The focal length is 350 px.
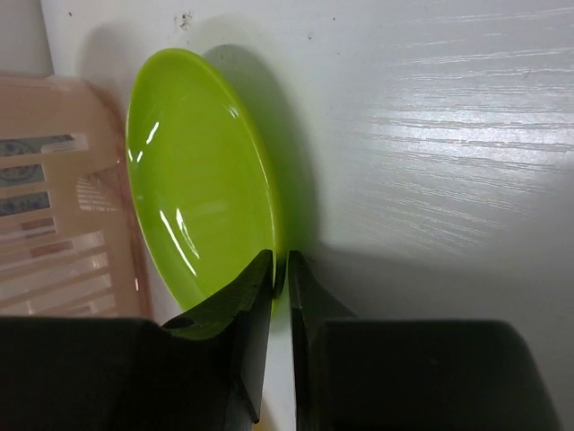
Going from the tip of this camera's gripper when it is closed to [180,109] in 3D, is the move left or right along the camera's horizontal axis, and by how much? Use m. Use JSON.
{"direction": "left", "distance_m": 0.058}

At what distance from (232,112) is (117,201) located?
8.69 inches

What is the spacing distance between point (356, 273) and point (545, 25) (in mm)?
86

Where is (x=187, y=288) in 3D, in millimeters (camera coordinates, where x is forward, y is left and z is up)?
(233, 71, -50)

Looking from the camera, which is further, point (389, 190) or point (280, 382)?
point (280, 382)

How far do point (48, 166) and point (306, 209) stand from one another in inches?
9.70

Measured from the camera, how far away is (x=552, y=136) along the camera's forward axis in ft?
0.238

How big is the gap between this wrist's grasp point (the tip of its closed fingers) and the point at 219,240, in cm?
6.2

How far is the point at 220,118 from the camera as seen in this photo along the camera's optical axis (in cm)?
17.0

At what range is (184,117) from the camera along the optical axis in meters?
0.196

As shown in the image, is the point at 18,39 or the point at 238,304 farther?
the point at 18,39

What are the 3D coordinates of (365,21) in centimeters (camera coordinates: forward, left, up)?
(10.2, -2.1, 5.6)

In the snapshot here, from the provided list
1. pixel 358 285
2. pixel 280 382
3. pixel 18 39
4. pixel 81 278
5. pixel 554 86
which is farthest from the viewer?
pixel 18 39

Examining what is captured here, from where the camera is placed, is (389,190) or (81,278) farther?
(81,278)

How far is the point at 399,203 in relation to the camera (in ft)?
0.346

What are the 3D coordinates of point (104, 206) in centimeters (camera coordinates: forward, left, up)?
(31.8, 17.3, 0.5)

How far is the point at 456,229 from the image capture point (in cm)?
9.3

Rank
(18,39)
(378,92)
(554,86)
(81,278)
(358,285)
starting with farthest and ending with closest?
(18,39)
(81,278)
(358,285)
(378,92)
(554,86)

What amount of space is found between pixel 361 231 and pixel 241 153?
0.235 ft

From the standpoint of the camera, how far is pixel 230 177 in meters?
0.175

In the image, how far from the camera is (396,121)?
101 millimetres

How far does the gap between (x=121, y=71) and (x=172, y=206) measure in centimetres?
14.5

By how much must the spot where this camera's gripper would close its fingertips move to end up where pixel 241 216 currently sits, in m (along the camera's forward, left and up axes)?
(0.025, 0.020, 0.017)

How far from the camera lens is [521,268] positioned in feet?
0.269

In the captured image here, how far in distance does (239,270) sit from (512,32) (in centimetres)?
15.2

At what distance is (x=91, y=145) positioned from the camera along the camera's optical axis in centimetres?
29.9

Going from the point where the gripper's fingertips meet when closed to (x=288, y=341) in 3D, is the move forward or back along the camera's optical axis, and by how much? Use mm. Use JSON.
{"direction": "forward", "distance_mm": 22}
